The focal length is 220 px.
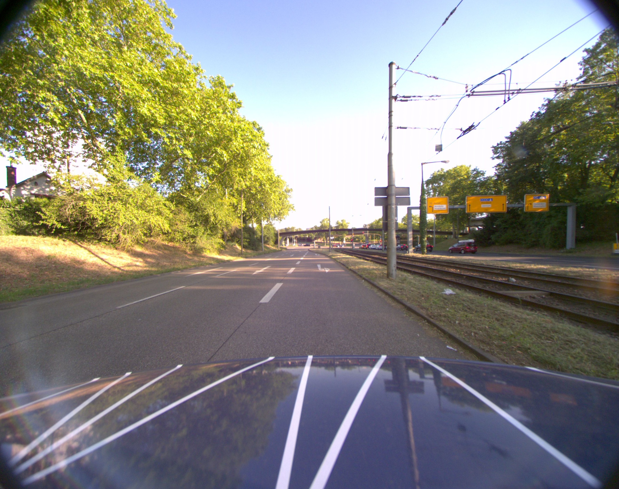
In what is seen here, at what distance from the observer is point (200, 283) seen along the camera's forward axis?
10226 millimetres

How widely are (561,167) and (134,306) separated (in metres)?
41.1

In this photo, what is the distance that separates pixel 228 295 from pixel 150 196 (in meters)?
12.7

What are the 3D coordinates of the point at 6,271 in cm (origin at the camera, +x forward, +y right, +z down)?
(915, -1282, 105)

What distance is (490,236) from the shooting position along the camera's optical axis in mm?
39382

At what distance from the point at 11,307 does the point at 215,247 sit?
21.6 metres

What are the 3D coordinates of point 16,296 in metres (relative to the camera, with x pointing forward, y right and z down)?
(7.35, -9.96, 1.67)

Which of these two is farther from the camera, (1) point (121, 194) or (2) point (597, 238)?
(2) point (597, 238)

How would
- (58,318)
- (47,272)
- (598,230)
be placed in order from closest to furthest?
(58,318)
(47,272)
(598,230)

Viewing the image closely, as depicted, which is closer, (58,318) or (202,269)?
(58,318)

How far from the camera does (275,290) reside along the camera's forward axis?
26.5 ft

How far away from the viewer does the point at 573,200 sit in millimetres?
27212

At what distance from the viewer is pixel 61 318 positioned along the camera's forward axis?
5.54 m

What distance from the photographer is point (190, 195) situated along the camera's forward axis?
86.7 feet

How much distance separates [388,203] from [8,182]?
33.8 metres

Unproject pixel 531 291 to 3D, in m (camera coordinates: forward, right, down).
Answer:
(7.23, 7.35, 1.49)

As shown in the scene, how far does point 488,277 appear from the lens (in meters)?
10.3

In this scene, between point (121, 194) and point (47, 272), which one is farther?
point (121, 194)

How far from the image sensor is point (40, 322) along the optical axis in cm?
529

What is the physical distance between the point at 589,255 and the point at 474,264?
18808 millimetres

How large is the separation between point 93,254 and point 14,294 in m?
7.18

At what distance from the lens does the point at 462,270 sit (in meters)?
12.2

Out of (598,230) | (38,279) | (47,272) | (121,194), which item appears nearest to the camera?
(38,279)
